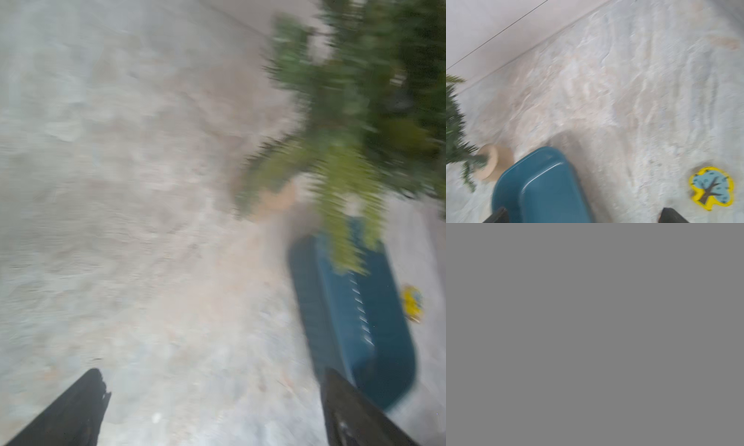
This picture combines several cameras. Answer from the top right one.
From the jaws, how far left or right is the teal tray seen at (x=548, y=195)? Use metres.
left by 0.074 metres

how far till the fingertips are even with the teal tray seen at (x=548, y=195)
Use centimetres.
16.4 centimetres

